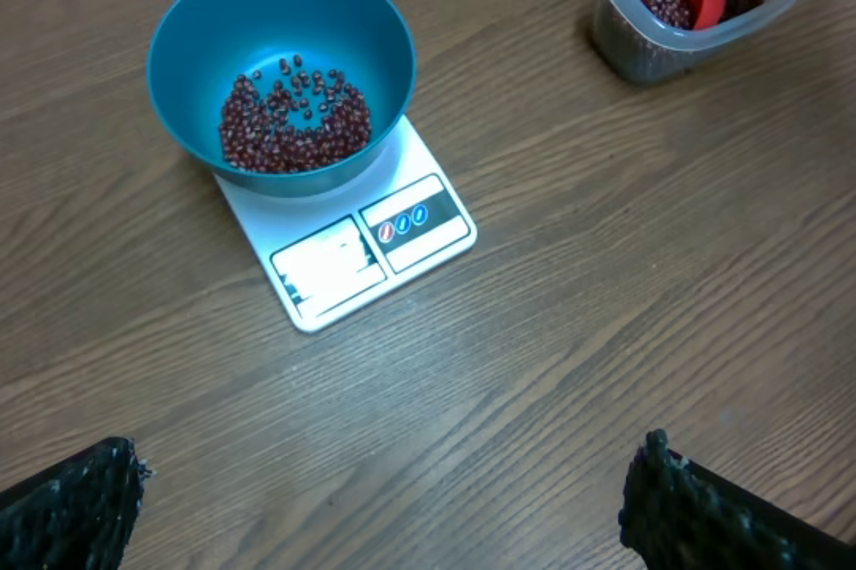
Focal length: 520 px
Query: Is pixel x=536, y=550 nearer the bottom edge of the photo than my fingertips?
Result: Yes.
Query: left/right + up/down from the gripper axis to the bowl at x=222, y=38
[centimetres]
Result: Aligning the claw with the bowl at x=222, y=38 in the gripper frame takes 12.2 centimetres to the left and 7.0 centimetres up.
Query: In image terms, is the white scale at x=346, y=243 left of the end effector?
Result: Yes.
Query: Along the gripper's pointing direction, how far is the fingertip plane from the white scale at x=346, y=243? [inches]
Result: Depth-wise, along the approach, the white scale at x=346, y=243 lies in front of the fingers by 11.0 inches.
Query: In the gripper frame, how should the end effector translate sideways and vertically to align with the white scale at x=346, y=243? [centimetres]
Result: The sideways and vertical offset from the gripper's axis to the white scale at x=346, y=243 is 3.3 centimetres to the left and 6.5 centimetres down.
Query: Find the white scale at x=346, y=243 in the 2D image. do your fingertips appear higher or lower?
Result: The fingertips are lower in the 2D image.
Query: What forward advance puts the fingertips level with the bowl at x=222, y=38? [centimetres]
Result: Along the tool axis, the bowl at x=222, y=38 sits beyond the tool tip by 33.6 centimetres.
